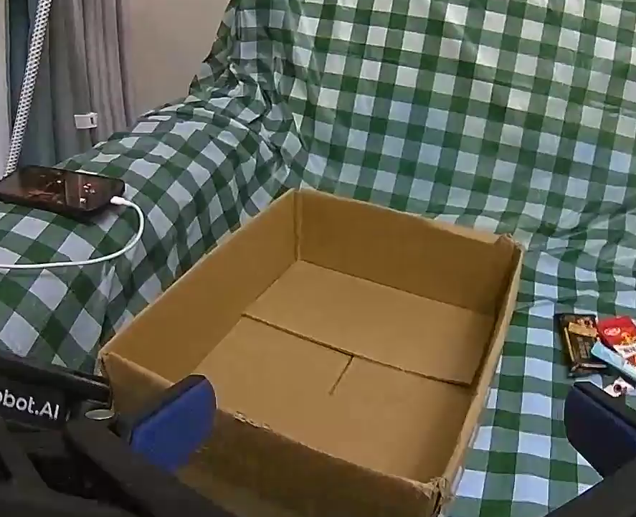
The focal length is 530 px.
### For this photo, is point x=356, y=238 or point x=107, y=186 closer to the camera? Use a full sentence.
When point x=356, y=238 and point x=107, y=186 are compared by distance to the camera, the closer is point x=107, y=186.

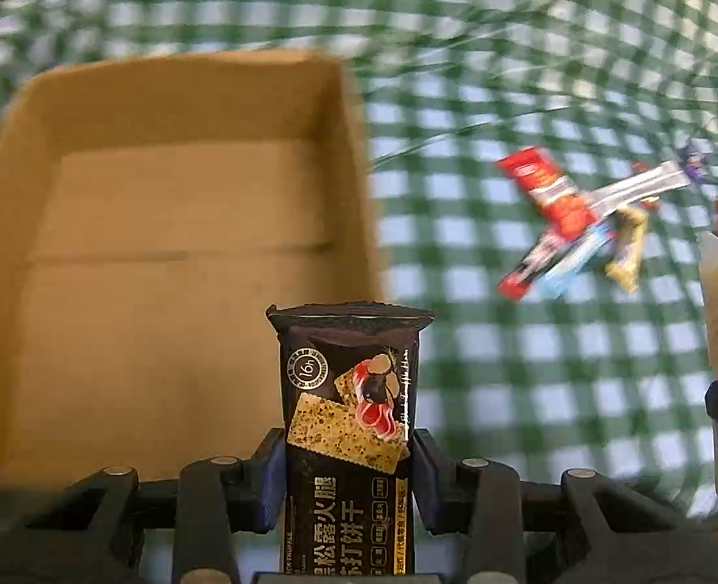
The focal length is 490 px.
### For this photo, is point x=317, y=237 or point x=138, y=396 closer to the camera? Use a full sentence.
When point x=317, y=237 and point x=138, y=396 are compared by distance to the camera, the closer is point x=138, y=396.

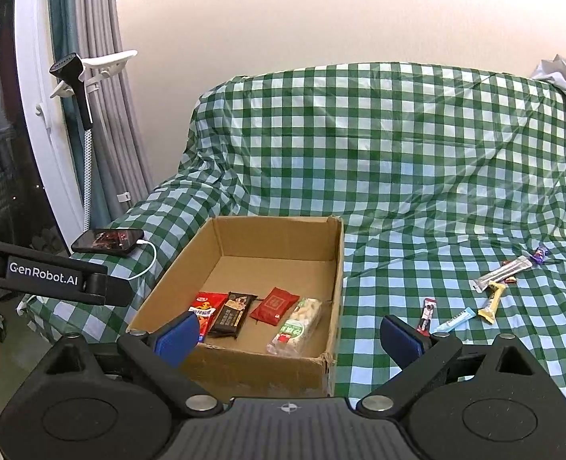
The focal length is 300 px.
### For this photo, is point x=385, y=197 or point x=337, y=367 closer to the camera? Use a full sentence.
When point x=385, y=197 and point x=337, y=367 are compared by distance to the camera, the closer is point x=337, y=367.

